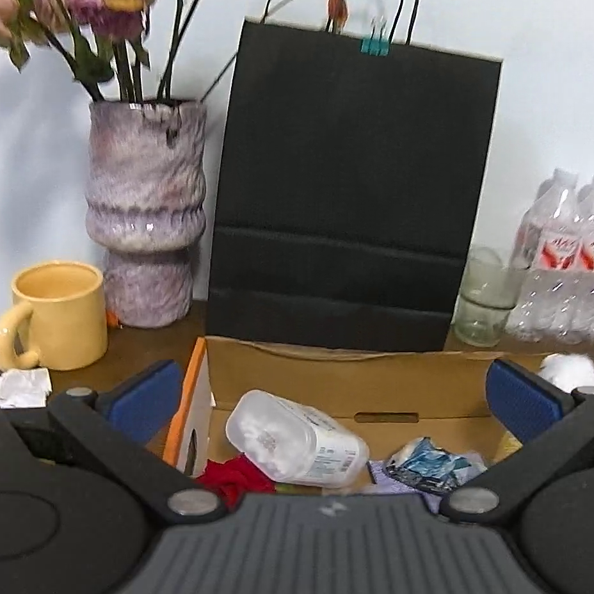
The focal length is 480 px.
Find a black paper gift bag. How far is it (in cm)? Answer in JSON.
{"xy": [353, 164], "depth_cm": 45.6}
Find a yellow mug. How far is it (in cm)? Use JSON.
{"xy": [57, 314], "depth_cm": 37.8}
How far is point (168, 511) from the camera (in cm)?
5.6
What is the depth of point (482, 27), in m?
0.518
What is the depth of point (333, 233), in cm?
47.3
